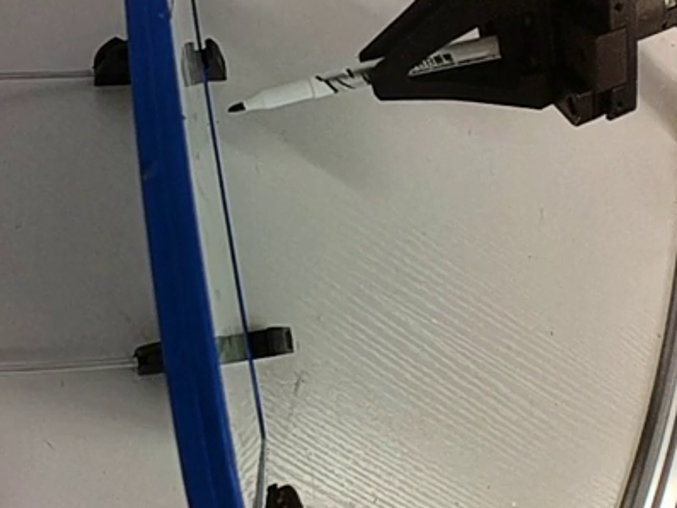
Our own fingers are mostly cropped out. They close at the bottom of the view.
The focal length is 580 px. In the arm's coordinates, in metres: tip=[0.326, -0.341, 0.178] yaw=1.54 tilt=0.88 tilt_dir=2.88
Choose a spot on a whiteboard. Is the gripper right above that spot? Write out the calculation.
Whiteboard: pixel (171, 241)
Where the gripper would land: (156, 467)
Offset right in the picture ≈ -0.022 m (measured in the arm's xy plane; from this camera angle, the point appears right of the landing spot)
Offset up in the picture ≈ 0.031 m
Picture right, in the arm's axes = (cos(yaw), sin(yaw)) = (cos(1.54), sin(1.54)) = (0.031, 1.000)
Picture up, in the arm's axes = (-sin(yaw), cos(yaw)) = (-1.000, 0.031)
Move = offset right × picture right + offset up × picture up = -0.022 × (0.031, 1.000) + 0.031 × (-1.000, 0.031) = (-0.032, -0.021) m
Goal = tip + move = (0.326, -0.341) + (-0.032, -0.021) = (0.294, -0.362) m
Distance to move = √((-0.032)² + (-0.021)²) = 0.038 m
Lined up (within 0.02 m)? 0.038 ≥ 0.02, so no
